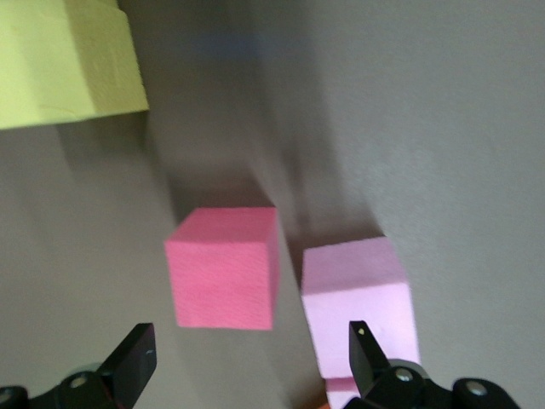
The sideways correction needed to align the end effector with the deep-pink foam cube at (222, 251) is 0.02 metres to the left.
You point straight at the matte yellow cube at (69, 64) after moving 0.09 metres to the left and 0.13 metres up.
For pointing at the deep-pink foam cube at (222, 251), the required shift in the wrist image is up.
